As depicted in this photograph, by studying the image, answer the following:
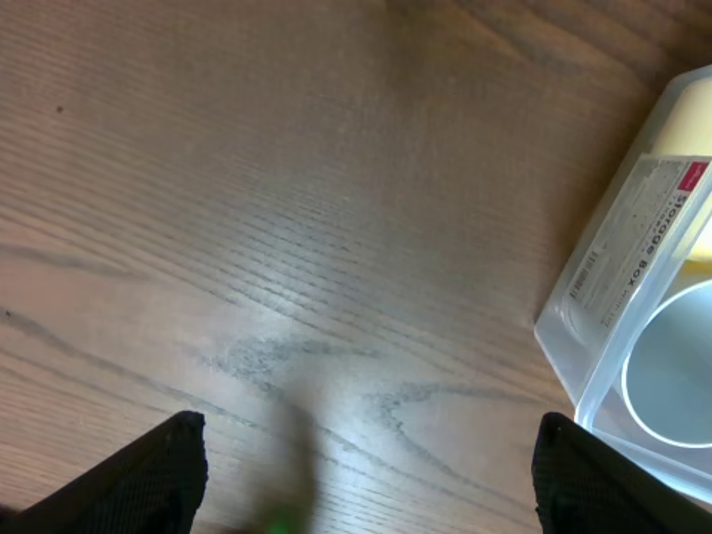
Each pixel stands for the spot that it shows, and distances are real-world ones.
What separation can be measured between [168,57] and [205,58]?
1.9 cm

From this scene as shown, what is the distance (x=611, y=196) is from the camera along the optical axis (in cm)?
25.6

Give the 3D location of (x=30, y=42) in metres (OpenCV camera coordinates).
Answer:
(-0.169, -0.117, 0.250)

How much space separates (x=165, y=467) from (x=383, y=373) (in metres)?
0.222

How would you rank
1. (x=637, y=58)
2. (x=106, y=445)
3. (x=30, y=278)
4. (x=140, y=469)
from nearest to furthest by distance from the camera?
(x=140, y=469)
(x=637, y=58)
(x=30, y=278)
(x=106, y=445)

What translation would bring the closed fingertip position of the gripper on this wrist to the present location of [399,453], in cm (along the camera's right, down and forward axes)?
(2.8, 8.7, 21.7)

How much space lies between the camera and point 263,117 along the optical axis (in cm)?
25.7

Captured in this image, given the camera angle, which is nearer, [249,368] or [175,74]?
[175,74]

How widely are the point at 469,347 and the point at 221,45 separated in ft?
0.714

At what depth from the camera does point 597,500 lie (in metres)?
0.070

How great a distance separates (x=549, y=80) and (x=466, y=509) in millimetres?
273

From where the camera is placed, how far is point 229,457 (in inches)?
12.46

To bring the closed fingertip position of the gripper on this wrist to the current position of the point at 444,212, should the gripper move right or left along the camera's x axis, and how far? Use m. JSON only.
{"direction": "right", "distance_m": 0.049}

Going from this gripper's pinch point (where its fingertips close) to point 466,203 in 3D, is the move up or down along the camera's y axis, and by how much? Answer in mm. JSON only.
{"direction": "up", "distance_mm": 69}

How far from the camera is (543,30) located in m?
0.241

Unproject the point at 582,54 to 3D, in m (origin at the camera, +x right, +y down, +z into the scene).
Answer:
(0.116, -0.109, 0.244)

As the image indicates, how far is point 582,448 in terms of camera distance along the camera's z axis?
0.076m

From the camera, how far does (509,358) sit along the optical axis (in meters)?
0.292

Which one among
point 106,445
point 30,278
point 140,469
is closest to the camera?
point 140,469

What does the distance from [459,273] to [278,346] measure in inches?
4.59

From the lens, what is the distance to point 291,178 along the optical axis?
0.266 metres

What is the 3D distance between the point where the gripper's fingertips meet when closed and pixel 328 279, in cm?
18.8

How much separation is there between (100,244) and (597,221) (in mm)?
281

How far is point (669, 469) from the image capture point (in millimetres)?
199

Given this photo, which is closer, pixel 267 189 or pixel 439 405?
pixel 267 189

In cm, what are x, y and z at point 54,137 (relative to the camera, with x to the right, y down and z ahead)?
(-16.5, -7.1, 26.3)
